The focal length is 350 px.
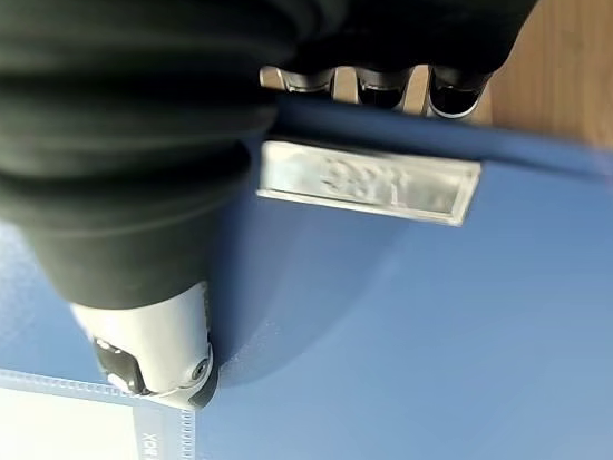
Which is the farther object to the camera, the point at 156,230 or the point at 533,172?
the point at 533,172

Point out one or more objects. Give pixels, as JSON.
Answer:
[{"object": "small metal clip plate", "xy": [367, 183]}]

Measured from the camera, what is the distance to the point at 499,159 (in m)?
0.092

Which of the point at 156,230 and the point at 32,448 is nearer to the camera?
the point at 156,230

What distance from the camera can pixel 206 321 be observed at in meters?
0.100

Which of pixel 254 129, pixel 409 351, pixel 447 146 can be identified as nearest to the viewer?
pixel 254 129

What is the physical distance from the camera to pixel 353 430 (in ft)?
0.390

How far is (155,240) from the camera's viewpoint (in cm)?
6.4

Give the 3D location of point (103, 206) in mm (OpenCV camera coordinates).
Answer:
(-30, -3, 53)

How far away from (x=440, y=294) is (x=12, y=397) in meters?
0.140

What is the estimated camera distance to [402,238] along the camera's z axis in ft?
0.314

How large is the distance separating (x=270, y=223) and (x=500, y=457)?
11.9cm

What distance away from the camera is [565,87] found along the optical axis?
0.462 metres

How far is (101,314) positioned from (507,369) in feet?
0.365

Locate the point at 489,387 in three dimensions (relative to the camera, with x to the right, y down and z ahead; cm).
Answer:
(5.7, 4.9, 10.8)

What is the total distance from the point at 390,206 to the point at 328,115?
2.8cm

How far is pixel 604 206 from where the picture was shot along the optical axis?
9.3cm

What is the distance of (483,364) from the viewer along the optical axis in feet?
0.346
